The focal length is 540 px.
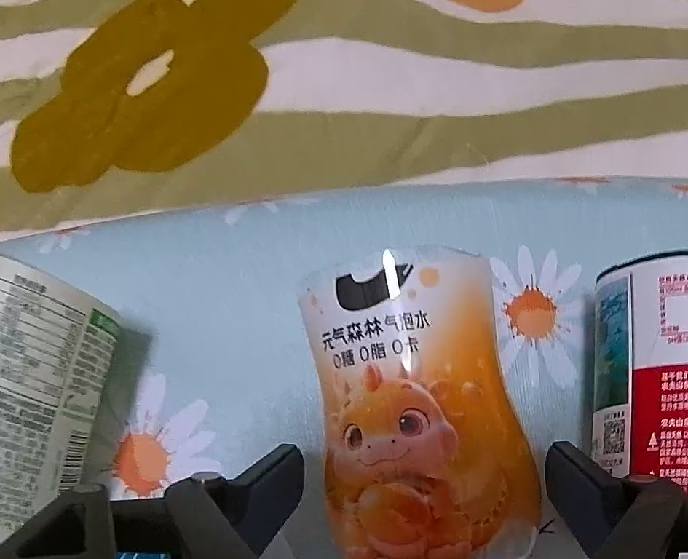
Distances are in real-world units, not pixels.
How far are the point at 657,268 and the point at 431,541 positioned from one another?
0.10 m

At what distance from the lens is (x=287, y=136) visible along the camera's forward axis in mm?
402

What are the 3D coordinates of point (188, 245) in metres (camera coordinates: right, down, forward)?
(-0.060, -0.014, 0.204)

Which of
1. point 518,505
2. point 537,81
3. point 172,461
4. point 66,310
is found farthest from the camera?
point 537,81

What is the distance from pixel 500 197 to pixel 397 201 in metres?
0.04

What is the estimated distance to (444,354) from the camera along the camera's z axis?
0.424 feet

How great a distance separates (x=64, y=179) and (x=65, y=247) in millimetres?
271

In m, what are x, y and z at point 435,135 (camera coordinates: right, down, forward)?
(0.068, -0.113, 0.410)

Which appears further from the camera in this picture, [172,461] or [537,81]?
[537,81]

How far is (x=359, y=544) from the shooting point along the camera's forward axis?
0.12 m

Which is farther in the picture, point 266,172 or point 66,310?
point 266,172

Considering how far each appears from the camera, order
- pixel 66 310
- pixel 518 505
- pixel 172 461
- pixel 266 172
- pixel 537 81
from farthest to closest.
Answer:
1. pixel 537 81
2. pixel 266 172
3. pixel 172 461
4. pixel 66 310
5. pixel 518 505

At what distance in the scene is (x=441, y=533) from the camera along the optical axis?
4.56 inches

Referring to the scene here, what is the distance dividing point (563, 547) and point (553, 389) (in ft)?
0.19

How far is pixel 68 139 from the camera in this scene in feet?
1.46

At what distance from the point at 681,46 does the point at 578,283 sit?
0.42 meters

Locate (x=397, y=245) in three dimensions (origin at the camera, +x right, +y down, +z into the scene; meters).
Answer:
(0.019, -0.013, 0.201)

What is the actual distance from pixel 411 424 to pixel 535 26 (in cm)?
48.8

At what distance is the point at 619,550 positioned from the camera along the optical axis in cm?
6.6

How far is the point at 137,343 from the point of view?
0.19m

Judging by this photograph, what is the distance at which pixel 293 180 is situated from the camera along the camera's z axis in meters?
0.39

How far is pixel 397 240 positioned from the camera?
0.20 meters
